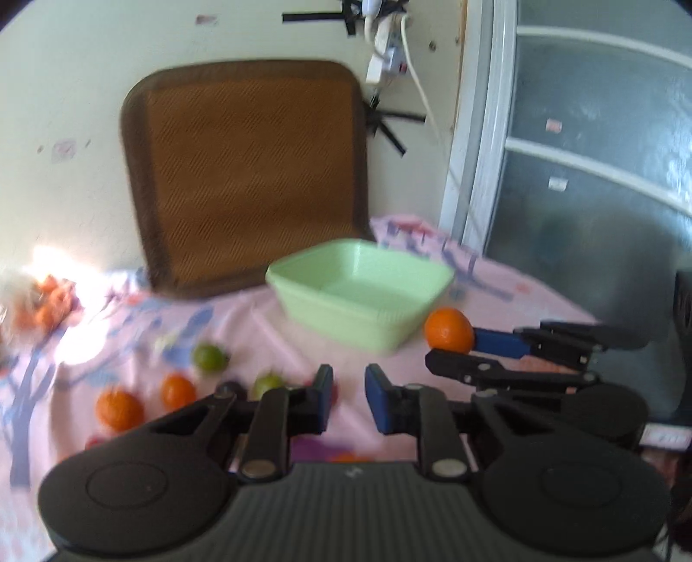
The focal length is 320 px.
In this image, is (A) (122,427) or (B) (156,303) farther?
(B) (156,303)

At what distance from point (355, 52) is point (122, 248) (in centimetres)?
49.1

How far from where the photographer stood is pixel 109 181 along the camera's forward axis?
32.2 centimetres

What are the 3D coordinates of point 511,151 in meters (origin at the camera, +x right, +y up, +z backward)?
(0.333, 0.308, -0.571)

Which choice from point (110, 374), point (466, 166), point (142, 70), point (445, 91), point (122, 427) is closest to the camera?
point (122, 427)

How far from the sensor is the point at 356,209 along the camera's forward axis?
0.566 m

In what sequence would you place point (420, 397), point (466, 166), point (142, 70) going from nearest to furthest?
point (420, 397), point (142, 70), point (466, 166)

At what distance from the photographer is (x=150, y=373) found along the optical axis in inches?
9.48

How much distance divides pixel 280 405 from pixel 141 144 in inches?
16.38

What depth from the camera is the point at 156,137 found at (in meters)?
0.328

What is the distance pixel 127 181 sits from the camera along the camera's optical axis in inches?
13.34

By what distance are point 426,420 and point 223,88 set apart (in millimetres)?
458

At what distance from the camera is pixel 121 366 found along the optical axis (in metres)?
0.241

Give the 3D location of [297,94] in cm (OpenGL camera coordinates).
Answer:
(-8.4, 30.5, -40.9)

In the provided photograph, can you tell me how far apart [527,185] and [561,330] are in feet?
1.641

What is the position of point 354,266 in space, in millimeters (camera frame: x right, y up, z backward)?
(2, 42, -446)

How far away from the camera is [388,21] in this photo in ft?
1.282

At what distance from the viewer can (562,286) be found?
0.572 m

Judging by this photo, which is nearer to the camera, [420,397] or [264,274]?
[420,397]

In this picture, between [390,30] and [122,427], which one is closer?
[122,427]

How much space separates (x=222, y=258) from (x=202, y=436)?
1.402 feet

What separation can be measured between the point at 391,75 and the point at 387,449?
54.9cm

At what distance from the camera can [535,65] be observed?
454 millimetres
